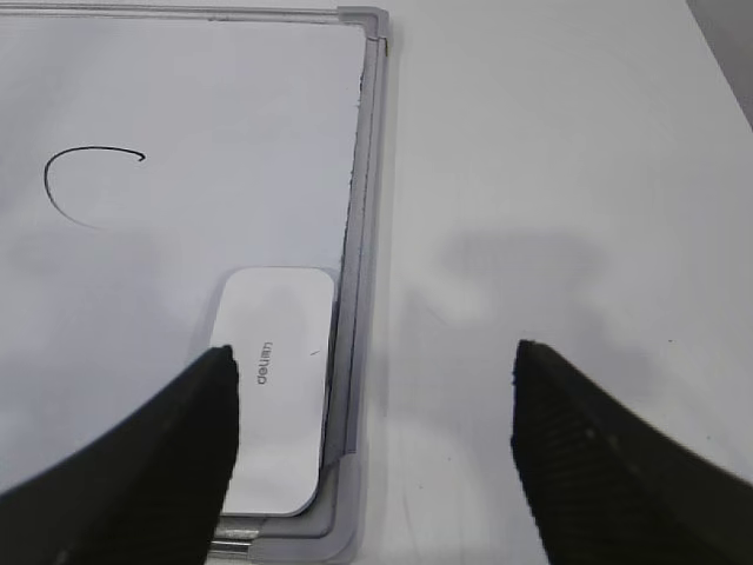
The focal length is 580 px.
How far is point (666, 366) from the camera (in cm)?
33.1
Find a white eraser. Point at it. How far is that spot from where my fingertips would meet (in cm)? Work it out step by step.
Where the fingertips would meet: pixel (373, 382), depth ≈ 12.1 cm
White eraser: pixel (273, 318), depth ≈ 30.5 cm
Forward = object depth - fingertip depth = 30.5 - 12.1 = 18.4 cm
Right of the fingertips ≈ -5.5 cm
Down from the fingertips ≈ 0.5 cm
Distance = sqrt(forward^2 + right^2 + down^2) = sqrt(18.4^2 + (-5.5)^2 + 0.5^2) = 19.2 cm
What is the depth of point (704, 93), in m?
0.475
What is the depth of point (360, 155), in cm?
42.3
